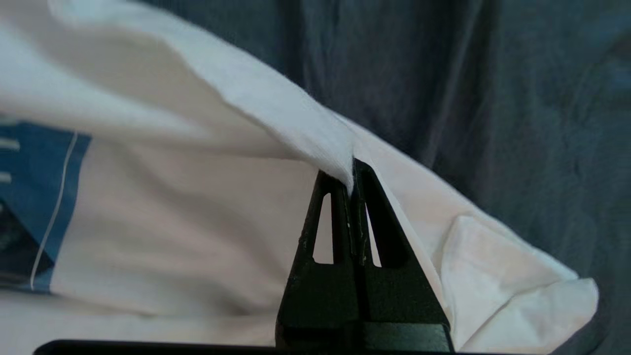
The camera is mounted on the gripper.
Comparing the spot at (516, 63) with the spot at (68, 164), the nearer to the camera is the spot at (68, 164).
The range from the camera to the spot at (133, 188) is 13 centimetres.
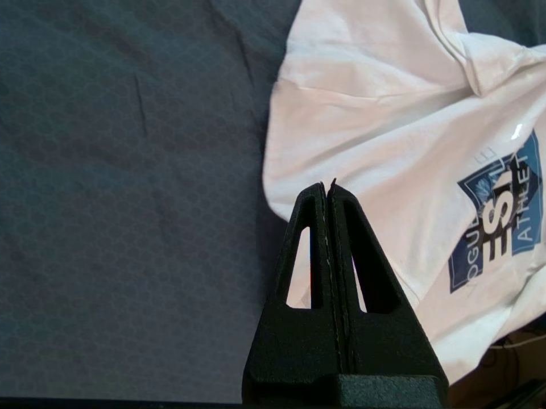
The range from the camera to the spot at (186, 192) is 23 centimetres.
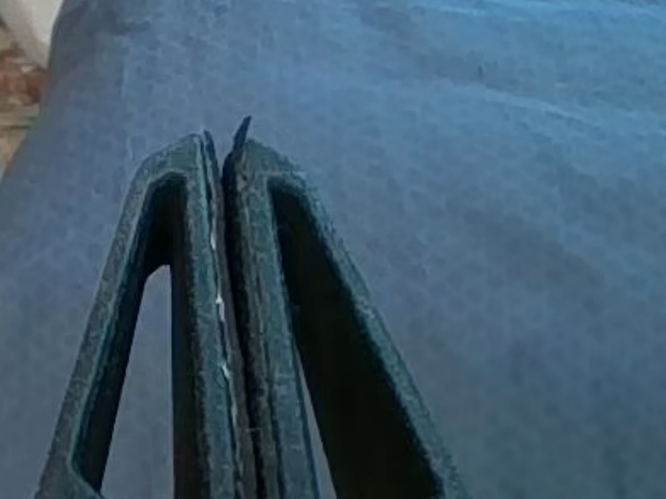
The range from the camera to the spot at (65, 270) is 36 centimetres.
